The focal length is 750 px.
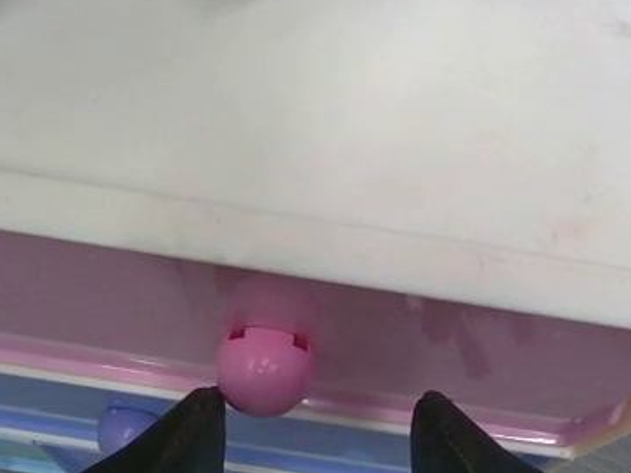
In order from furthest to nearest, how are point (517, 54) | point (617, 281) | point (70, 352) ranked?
point (70, 352) → point (517, 54) → point (617, 281)

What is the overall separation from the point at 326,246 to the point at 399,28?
1.84 inches

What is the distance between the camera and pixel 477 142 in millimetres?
130

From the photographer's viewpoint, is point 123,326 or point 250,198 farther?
point 123,326

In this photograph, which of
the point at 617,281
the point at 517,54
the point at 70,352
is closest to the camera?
the point at 617,281

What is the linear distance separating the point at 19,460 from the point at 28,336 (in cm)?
16.7

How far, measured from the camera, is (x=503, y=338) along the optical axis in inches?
4.95

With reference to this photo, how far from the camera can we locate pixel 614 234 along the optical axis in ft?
0.403

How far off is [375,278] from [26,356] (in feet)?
0.302

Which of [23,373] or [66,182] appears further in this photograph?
[23,373]

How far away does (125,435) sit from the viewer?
7.42 inches

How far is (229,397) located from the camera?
0.449 ft

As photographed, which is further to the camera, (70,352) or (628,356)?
(70,352)

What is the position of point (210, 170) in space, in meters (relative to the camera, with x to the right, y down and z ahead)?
(-0.017, -0.010, 0.124)

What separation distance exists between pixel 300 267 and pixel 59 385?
3.32 inches

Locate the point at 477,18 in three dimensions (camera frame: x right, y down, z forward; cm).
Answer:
(3.0, -4.0, 14.1)

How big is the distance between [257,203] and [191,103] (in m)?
0.022

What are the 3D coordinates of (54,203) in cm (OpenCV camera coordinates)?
(-4.0, -0.5, 11.6)

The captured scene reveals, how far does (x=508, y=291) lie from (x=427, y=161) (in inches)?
1.05

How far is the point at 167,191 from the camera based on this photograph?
0.398 feet

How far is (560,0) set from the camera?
144 mm

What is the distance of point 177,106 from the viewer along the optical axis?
0.128 meters

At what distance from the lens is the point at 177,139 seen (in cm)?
12.6
